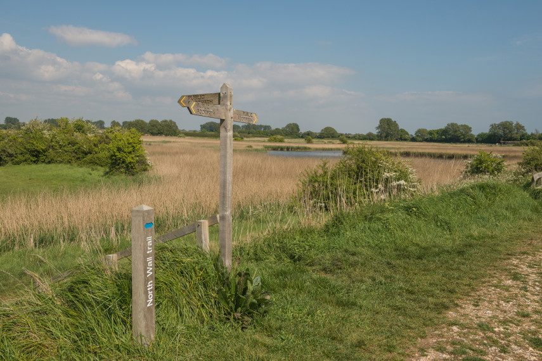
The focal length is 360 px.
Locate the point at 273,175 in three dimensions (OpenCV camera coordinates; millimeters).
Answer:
(134, -251, 19219)

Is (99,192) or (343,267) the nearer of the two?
(343,267)

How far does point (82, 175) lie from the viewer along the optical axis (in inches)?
797

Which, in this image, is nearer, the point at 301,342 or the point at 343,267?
the point at 301,342

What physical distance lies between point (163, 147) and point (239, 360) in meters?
39.4

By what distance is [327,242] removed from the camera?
7074mm

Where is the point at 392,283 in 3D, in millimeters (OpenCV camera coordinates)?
(1768, 1497, 5289)

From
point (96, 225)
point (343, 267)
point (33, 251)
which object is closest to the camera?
point (343, 267)

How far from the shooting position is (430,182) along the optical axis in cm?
1461

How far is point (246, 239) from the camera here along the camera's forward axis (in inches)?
299

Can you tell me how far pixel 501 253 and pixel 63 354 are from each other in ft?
23.0

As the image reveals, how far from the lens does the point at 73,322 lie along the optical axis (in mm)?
3260

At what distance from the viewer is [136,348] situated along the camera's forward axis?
123 inches

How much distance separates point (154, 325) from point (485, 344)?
3.29m

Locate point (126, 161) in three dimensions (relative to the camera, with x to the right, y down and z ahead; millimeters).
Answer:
(-8133, -1052, 20484)

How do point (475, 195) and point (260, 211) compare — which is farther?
point (260, 211)

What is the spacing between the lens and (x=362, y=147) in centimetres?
1087

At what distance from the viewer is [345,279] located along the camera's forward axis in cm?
545

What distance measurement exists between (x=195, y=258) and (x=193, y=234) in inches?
204

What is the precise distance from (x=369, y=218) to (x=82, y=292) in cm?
623

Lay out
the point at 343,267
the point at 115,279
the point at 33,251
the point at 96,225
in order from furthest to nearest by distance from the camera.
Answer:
1. the point at 96,225
2. the point at 33,251
3. the point at 343,267
4. the point at 115,279

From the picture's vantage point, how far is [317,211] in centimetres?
961

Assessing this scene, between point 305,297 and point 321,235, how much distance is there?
9.94 feet
